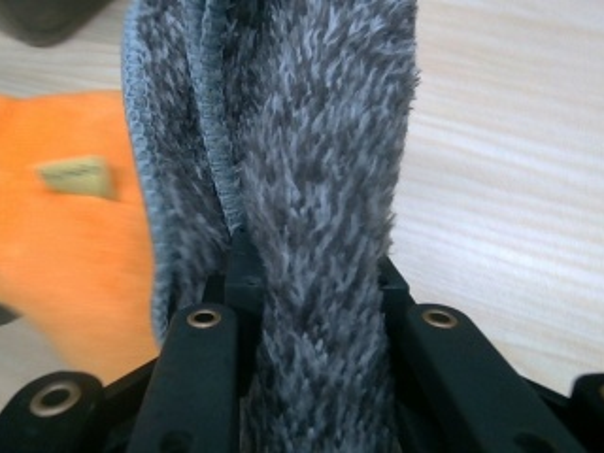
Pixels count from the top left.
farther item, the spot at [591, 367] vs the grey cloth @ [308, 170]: The spot at [591, 367].
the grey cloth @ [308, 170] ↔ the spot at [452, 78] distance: 0.228 metres.
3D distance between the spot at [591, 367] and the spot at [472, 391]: 0.177 metres.
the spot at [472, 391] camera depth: 0.057 metres.
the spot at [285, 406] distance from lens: 0.069 metres.
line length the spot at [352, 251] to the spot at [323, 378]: 0.022 metres.
